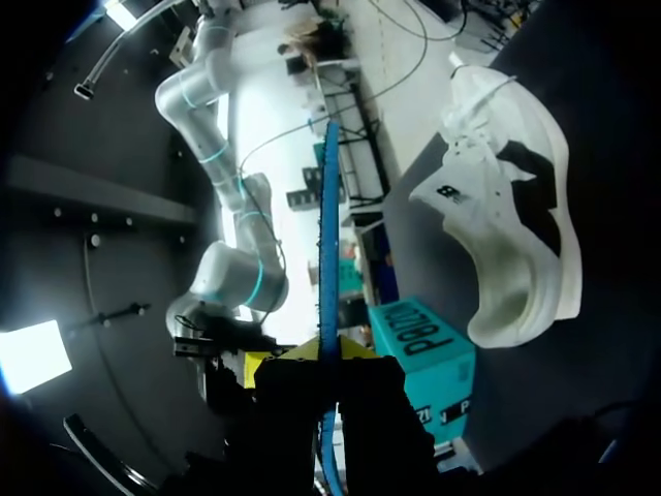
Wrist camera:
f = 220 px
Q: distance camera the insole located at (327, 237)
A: Maybe 10.0 centimetres.
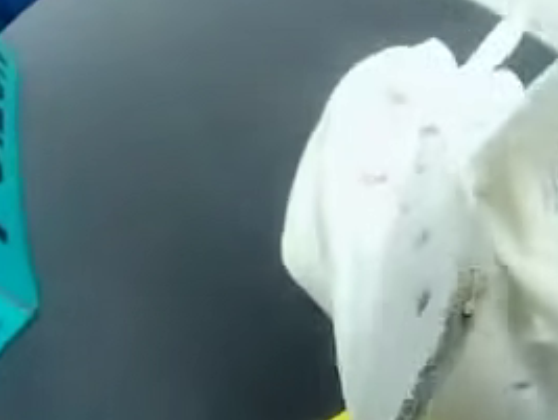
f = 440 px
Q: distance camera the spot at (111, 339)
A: Maybe 25.3 centimetres.
